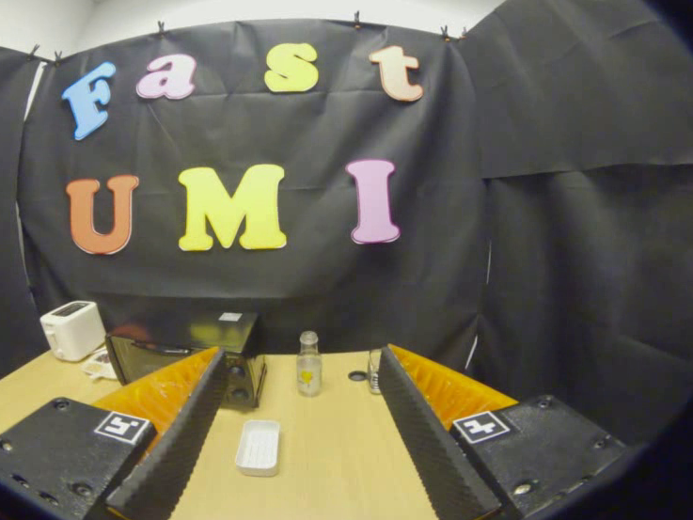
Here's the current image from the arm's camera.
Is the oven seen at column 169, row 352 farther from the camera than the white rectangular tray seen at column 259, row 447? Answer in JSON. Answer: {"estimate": true}
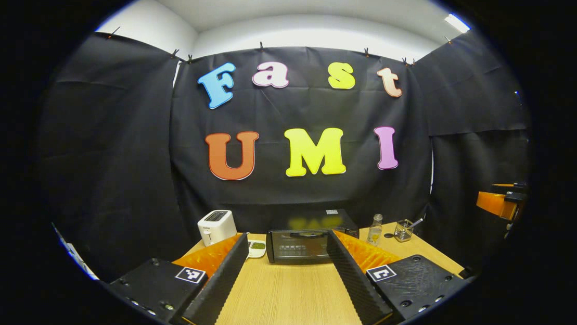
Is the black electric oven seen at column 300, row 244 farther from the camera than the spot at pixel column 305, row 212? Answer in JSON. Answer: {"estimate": false}
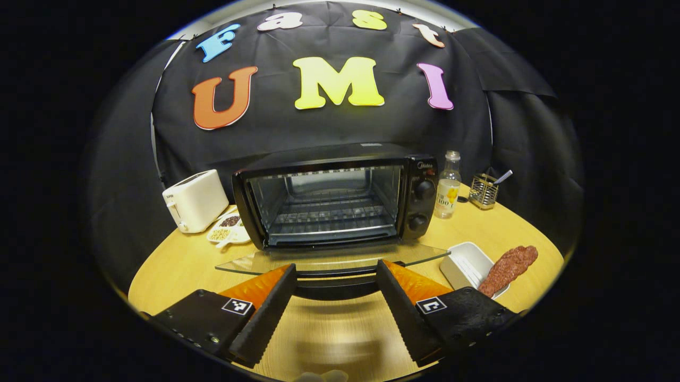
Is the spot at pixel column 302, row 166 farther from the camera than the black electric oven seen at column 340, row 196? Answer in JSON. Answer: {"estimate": false}
